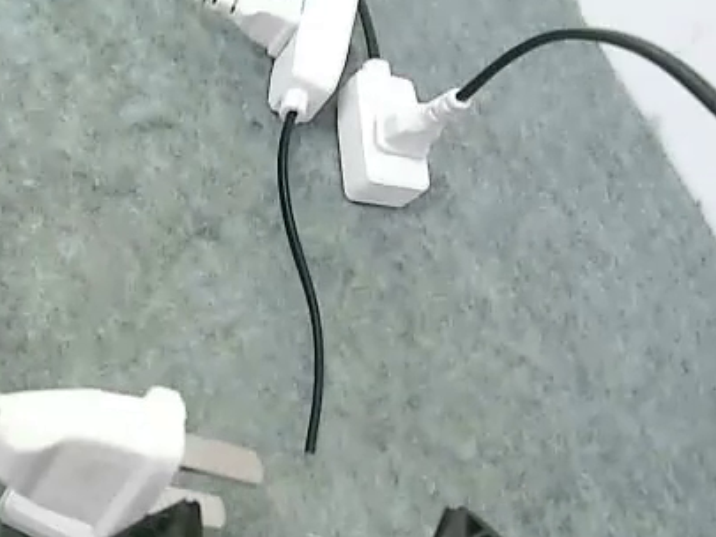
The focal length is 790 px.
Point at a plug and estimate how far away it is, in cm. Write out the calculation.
Pixel: (389, 131)
Edges: (355, 199), (412, 84)
Span in pixels = sqrt((412 - 355)**2 + (199 - 84)**2) = 128 px
Physical span ~ 5.3 cm
Depth = focal length * physical span / span in pixels = 790 * 5.3 / 128 = 32.7 cm
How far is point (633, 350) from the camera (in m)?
0.367
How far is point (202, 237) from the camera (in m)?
0.288
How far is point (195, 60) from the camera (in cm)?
30.6
